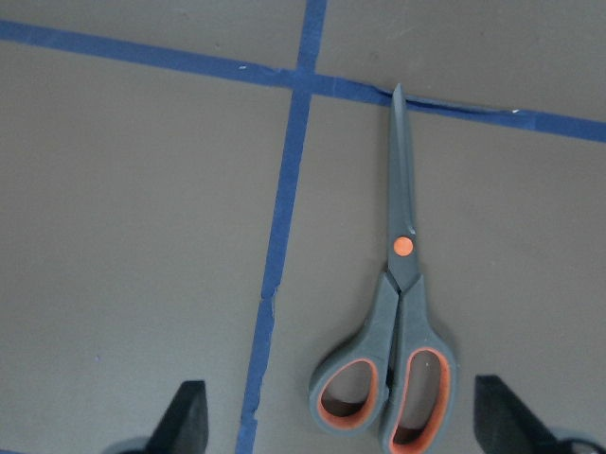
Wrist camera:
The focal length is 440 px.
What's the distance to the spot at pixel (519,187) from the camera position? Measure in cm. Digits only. 22.9
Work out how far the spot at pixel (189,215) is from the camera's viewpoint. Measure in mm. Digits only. 235
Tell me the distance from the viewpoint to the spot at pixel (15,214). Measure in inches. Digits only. 9.3
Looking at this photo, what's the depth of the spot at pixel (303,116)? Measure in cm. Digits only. 22.6
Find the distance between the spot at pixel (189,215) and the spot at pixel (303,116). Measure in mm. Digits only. 79
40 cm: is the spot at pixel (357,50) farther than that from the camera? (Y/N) N
